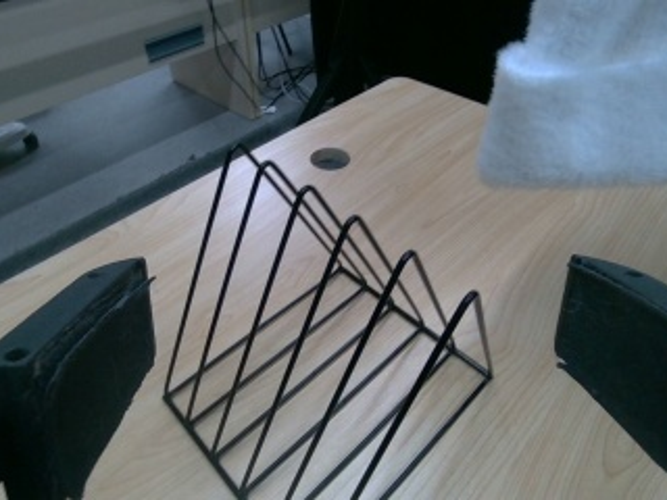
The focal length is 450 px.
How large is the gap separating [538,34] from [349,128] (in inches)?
14.68

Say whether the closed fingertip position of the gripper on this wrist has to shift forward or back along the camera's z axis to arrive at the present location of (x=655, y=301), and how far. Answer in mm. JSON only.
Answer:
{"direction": "back", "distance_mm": 39}

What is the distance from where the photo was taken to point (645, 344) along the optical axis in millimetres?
76

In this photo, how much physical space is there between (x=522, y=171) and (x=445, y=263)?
0.554 feet

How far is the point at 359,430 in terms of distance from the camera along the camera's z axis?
0.319 metres

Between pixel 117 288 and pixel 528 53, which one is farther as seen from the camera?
pixel 528 53

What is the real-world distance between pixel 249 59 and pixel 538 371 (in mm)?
1557

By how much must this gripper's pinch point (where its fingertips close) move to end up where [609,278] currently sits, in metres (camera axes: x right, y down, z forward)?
(0.047, -0.002, -0.030)

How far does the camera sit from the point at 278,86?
1914 mm

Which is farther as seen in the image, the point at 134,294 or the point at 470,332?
the point at 470,332

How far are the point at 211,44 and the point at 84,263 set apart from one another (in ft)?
4.267

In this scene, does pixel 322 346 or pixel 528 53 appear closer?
pixel 528 53

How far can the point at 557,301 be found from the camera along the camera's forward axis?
1.328ft

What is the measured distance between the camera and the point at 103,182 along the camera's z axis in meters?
1.484

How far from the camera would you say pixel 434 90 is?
2.258ft

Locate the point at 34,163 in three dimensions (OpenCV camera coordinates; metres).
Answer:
(-1.080, -0.313, 1.558)

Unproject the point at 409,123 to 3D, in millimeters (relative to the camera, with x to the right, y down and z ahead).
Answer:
(101, -170, 616)

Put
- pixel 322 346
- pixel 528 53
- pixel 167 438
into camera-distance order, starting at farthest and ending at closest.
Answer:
pixel 322 346 > pixel 167 438 > pixel 528 53

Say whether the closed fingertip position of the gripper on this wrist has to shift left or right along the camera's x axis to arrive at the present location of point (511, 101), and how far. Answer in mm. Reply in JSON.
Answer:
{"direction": "right", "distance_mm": 97}

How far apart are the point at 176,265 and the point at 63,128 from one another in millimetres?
1670

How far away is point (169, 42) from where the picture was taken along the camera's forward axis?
1.389m

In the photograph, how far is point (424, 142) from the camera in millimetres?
585

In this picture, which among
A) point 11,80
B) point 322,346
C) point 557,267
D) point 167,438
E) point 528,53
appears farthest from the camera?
point 11,80

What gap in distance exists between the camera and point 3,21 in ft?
3.415

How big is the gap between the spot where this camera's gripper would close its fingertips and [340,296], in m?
0.290

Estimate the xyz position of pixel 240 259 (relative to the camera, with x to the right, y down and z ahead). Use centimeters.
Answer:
(-9.0, 0.9, 43.4)

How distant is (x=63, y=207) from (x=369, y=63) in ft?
3.632
